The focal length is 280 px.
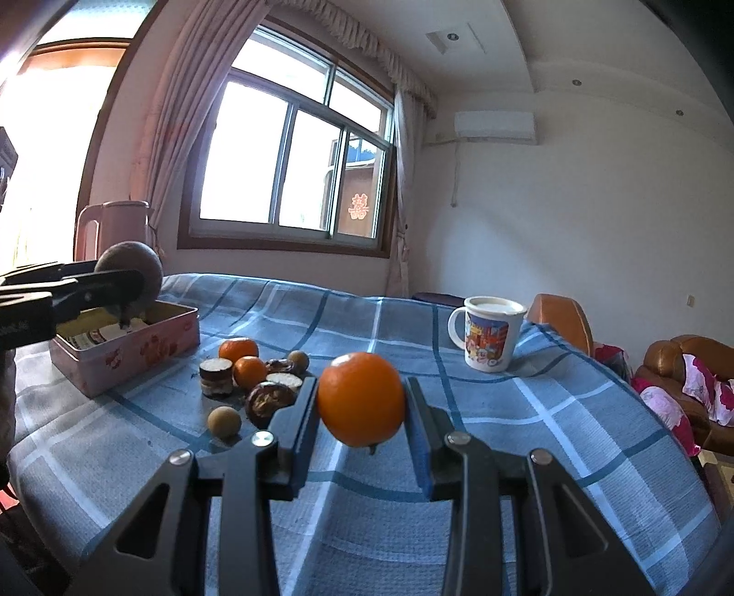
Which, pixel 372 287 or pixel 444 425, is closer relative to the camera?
pixel 444 425

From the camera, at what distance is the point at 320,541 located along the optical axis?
109mm

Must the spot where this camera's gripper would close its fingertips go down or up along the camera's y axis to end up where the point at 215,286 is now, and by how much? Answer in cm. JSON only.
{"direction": "up", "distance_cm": 9.5}

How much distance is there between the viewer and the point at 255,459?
0.209 feet

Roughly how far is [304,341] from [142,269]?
29.8 cm

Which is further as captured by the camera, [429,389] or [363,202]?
[363,202]

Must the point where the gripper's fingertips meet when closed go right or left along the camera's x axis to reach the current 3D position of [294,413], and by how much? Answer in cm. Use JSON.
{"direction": "left", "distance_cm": 2.2}

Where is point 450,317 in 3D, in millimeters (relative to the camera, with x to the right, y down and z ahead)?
(149, 7, 439)

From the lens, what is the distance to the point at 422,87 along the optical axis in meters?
2.025

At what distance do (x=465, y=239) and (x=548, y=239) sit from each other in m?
0.793

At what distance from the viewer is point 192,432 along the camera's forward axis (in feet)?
0.582

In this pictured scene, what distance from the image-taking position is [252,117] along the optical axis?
1277 millimetres

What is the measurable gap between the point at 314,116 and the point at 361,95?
2.342ft

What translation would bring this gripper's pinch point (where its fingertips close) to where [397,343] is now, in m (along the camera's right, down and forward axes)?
(0.061, 0.012, 0.319)

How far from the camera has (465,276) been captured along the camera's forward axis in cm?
246.0

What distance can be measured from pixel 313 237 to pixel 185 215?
3.179 feet

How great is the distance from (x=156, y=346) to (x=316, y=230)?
1.775 meters

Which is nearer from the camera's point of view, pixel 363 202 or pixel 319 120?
pixel 319 120

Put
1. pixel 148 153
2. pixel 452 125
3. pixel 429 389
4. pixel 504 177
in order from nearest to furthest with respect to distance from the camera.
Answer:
pixel 429 389, pixel 148 153, pixel 504 177, pixel 452 125

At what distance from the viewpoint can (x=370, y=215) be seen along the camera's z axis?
2.445 m

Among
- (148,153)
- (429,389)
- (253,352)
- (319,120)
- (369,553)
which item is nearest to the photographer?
(369,553)

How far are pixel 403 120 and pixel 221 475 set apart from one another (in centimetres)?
267.4

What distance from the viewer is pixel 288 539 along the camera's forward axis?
107 millimetres

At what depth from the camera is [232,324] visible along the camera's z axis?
43.8 centimetres

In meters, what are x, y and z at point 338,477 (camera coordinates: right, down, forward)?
(-0.013, 0.104, 0.156)

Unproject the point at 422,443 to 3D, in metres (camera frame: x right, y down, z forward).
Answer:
(0.018, 0.037, 0.073)

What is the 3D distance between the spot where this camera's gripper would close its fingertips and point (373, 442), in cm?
3.4
